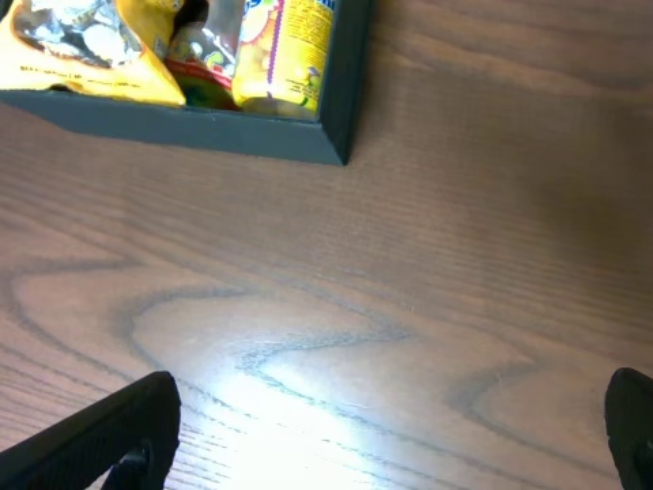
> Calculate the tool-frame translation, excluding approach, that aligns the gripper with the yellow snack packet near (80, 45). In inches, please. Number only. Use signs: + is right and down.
(-6.7, -2.8)
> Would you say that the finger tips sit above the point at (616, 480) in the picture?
yes
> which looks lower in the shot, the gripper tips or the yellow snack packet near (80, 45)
the gripper tips
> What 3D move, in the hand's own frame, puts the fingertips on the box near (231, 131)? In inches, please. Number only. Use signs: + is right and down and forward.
(-3.6, -0.9, 7.5)
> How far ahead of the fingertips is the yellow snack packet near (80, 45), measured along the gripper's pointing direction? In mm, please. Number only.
191
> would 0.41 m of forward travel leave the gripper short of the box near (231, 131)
no
